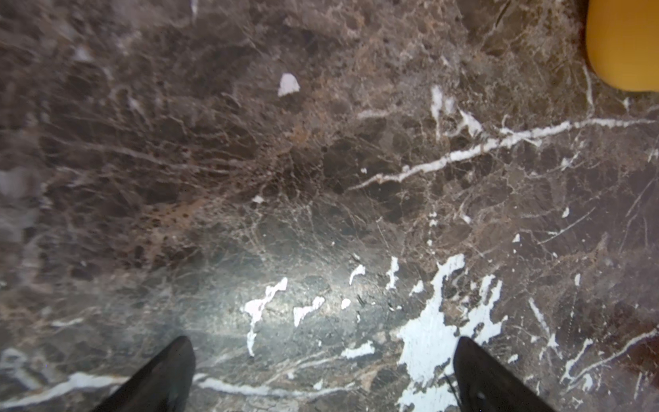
Q: what is distance between the spot at pixel [328, 100] and the spot at pixel [326, 340]
(Unit: m)
A: 0.13 metres
Q: Which one is closer to the lens, the spot at pixel [305, 275] or the spot at pixel [110, 219], in this image?
A: the spot at pixel [110, 219]
Q: Is the distance from the camera to the spot at pixel [328, 100] greater than the distance to the spot at pixel [326, 340]?
A: no
Q: What depth would a depth sensor at the camera report for the spot at pixel [590, 328]? (Unit: m)
A: 0.26 metres
